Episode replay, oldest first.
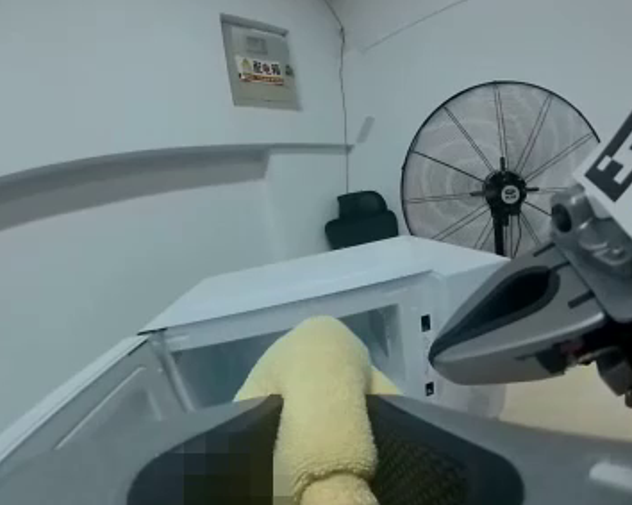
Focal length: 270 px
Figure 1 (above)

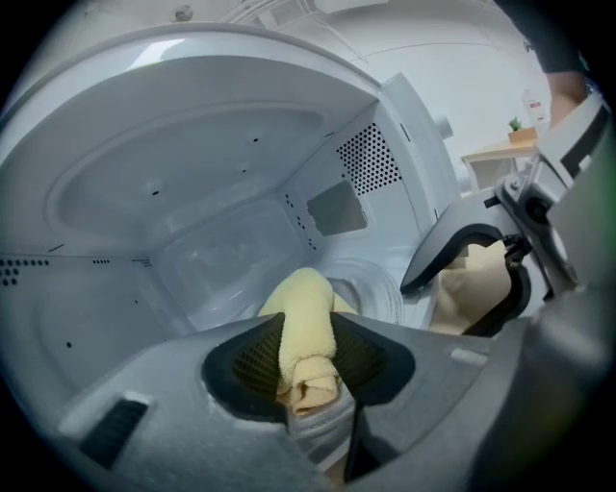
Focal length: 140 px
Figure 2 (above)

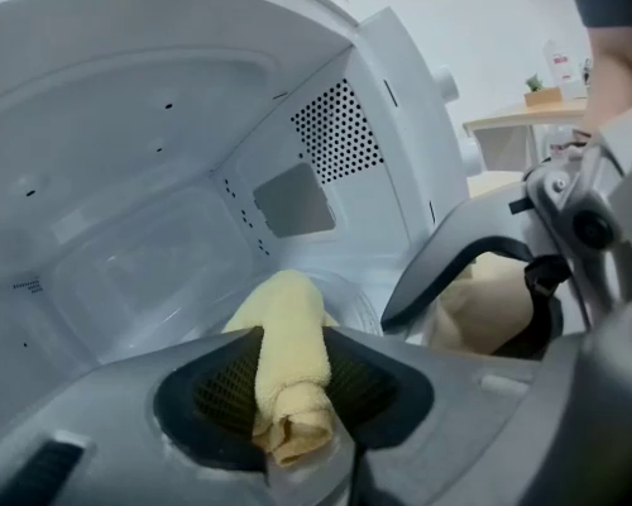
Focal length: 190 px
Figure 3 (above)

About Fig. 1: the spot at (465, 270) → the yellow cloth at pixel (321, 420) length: 253 millimeters.
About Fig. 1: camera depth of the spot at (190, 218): 1196 millimeters.
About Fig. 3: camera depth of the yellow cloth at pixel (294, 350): 83 millimeters.
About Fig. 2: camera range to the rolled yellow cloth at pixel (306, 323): 84 millimeters.
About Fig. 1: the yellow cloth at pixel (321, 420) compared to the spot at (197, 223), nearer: The yellow cloth at pixel (321, 420).
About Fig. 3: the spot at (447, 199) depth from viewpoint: 148 millimeters.
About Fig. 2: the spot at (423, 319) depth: 89 millimeters.
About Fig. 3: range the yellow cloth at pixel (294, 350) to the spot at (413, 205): 120 millimeters.
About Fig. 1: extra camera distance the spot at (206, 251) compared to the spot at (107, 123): 407 millimeters.
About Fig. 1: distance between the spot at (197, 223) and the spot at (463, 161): 1154 millimeters.
